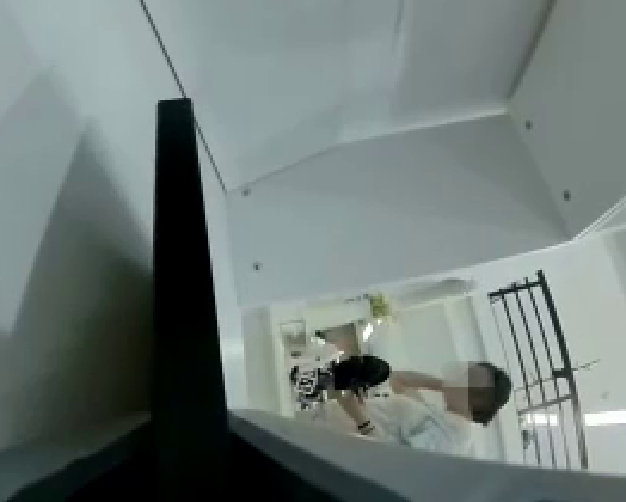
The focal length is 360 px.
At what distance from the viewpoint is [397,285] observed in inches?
20.79

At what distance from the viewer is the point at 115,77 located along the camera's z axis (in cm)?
17.9

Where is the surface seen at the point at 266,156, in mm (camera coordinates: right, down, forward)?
(-65, -141, 531)

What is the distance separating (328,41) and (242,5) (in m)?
0.126

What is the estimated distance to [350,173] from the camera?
579mm

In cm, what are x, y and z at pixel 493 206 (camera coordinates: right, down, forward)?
(27.4, -6.3, 55.6)

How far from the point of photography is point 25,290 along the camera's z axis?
0.087 metres

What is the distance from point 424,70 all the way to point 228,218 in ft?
1.191

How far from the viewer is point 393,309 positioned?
140.1 centimetres

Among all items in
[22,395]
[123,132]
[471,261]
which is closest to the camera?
[22,395]

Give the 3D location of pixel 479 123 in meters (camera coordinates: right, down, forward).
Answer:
(0.291, -0.209, 0.613)

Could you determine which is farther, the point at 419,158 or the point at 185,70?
the point at 419,158

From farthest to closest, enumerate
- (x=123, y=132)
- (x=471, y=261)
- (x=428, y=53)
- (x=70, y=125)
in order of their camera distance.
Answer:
(x=471, y=261), (x=428, y=53), (x=123, y=132), (x=70, y=125)

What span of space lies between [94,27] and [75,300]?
0.155m

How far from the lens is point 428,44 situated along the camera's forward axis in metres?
0.458

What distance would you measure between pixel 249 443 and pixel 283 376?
1.080m

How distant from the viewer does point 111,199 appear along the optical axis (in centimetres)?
15.7

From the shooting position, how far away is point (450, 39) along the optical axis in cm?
45.9

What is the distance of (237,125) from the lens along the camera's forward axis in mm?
446

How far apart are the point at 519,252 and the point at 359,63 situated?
1.130 ft

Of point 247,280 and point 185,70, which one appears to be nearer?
point 185,70

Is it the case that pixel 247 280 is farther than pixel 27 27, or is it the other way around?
pixel 247 280

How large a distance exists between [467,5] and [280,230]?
394 mm
